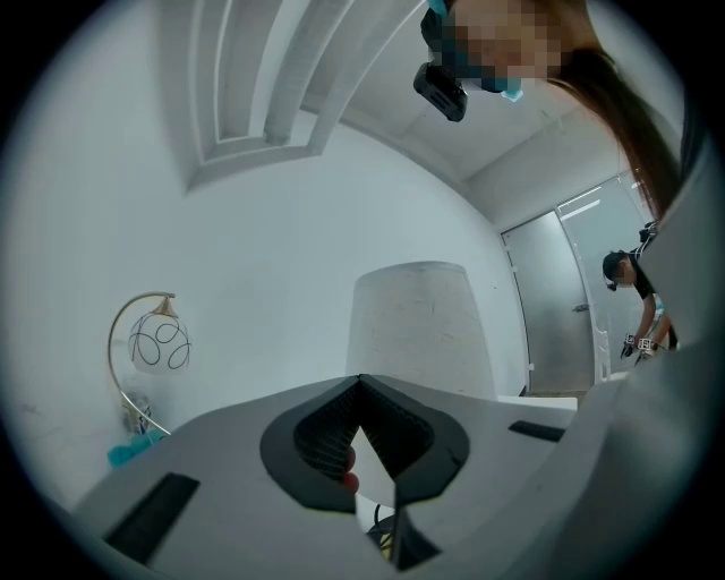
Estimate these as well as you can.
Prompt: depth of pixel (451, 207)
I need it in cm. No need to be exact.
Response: Approximately 142cm.

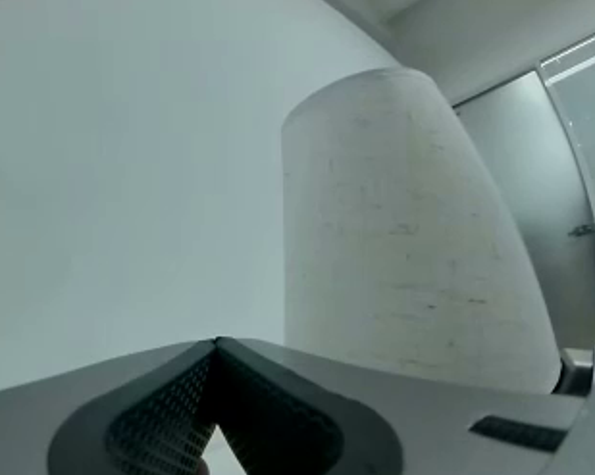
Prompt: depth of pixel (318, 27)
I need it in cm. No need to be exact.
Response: Approximately 120cm.

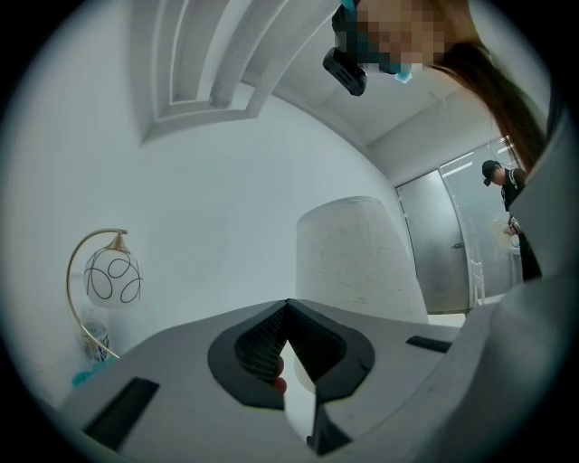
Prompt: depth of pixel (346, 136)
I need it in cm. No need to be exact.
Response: Approximately 199cm.

